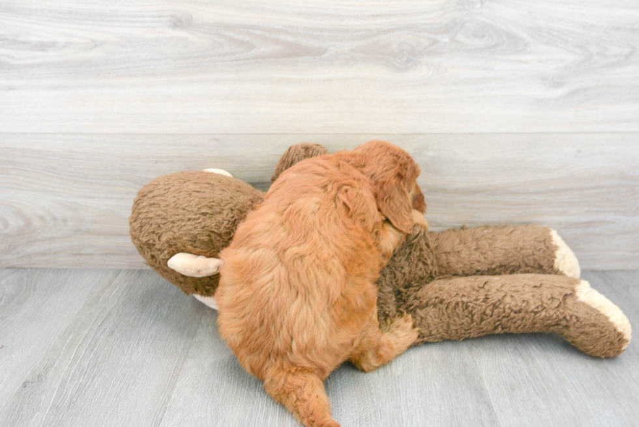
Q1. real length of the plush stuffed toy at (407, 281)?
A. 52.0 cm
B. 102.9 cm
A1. A

